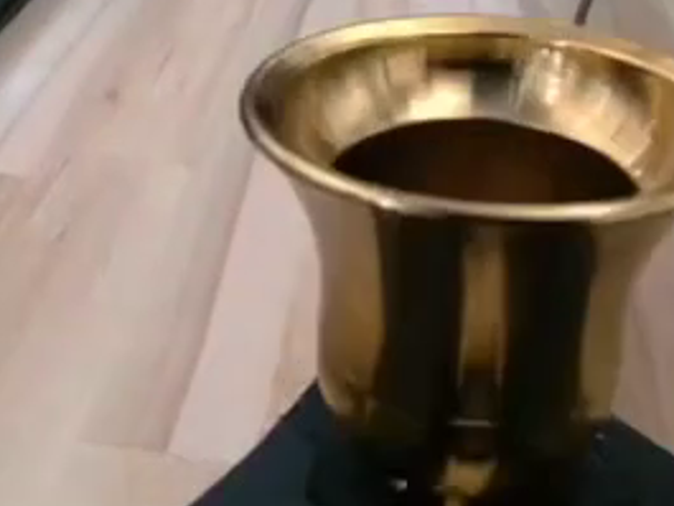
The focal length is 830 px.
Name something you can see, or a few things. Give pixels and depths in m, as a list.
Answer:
- cup [441,499]: 0.075 m

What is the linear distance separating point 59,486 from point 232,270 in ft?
0.301

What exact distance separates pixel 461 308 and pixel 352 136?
0.032 meters

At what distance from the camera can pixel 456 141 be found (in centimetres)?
9.5

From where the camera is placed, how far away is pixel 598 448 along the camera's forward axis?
0.071 m

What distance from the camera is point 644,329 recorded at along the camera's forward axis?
27.8 centimetres

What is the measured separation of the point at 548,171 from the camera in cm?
9.3

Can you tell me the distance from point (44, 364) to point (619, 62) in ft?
0.642

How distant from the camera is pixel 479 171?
9.5 centimetres

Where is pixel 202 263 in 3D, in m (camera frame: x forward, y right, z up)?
(0.277, -0.045, -0.003)

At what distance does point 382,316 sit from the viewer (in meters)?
0.068

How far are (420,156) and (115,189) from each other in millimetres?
225

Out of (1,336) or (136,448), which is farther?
(1,336)

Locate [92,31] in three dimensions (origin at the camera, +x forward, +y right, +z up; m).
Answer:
(0.388, -0.115, 0.105)

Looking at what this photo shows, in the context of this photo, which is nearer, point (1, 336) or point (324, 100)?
point (324, 100)

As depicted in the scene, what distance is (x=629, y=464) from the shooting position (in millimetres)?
67

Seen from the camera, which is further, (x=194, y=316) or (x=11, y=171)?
(x=11, y=171)

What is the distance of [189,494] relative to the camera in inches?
8.34
